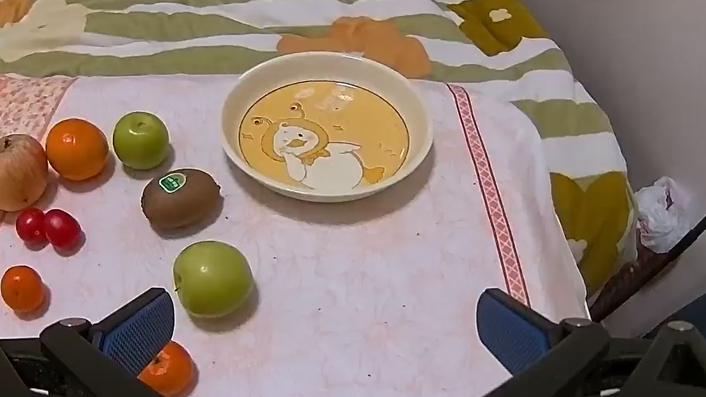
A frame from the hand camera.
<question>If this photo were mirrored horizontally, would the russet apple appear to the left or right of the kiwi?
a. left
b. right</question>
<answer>b. right</answer>
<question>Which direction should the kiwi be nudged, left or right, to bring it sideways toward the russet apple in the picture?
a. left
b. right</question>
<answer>a. left</answer>
